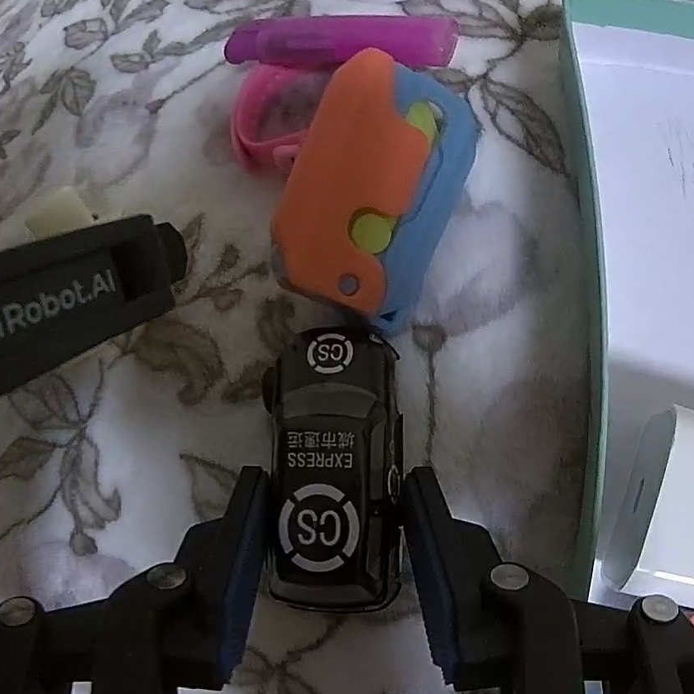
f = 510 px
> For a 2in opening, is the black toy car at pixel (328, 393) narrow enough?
yep
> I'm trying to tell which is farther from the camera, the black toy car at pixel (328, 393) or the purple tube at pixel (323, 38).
the purple tube
